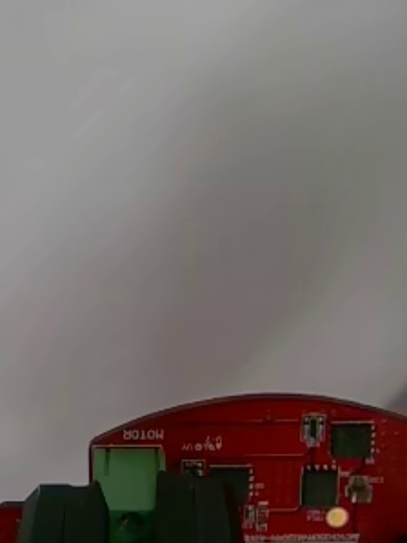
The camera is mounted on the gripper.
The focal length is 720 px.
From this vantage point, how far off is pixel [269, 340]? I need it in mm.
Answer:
167
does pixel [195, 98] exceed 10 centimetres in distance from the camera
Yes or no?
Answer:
Yes.
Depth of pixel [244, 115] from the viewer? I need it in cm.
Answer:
14.5
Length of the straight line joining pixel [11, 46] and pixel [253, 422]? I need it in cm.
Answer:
8.1
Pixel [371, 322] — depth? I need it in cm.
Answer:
17.0
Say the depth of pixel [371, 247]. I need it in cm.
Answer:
16.2
